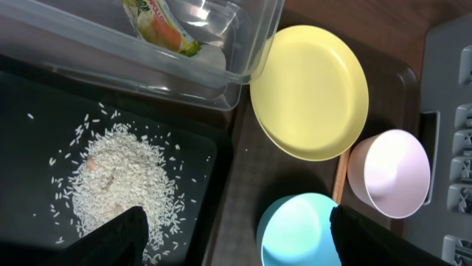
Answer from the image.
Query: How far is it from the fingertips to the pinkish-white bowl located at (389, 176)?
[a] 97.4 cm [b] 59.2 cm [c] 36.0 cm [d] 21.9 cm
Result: [c]
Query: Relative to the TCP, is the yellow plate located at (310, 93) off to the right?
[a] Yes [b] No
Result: [a]
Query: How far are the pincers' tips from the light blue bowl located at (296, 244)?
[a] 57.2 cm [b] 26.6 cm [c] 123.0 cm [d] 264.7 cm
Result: [b]
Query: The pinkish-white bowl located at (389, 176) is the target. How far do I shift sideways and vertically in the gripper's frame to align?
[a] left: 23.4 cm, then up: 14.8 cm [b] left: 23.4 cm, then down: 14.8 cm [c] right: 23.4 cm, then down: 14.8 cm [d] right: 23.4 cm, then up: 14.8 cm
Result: [c]
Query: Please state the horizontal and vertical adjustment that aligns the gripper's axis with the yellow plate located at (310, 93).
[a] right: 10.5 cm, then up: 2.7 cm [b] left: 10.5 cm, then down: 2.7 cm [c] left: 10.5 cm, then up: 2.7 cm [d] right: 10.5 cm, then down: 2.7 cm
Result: [d]
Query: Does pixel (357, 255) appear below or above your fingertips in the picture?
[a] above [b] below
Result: [b]
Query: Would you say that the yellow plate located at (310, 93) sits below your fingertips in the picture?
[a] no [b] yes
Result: [a]
